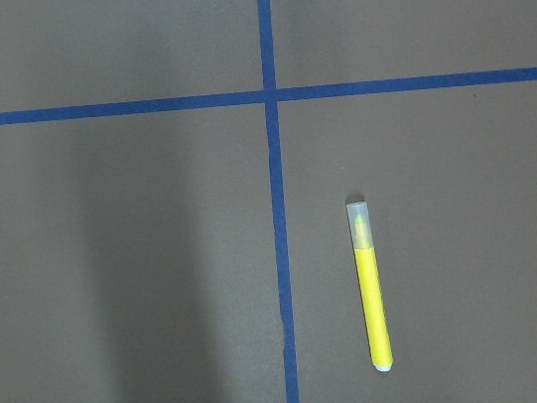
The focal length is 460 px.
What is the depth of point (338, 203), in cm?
36.8
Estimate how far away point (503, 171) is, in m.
0.36
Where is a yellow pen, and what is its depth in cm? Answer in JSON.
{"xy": [357, 209], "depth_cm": 36.1}
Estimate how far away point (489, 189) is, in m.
0.36
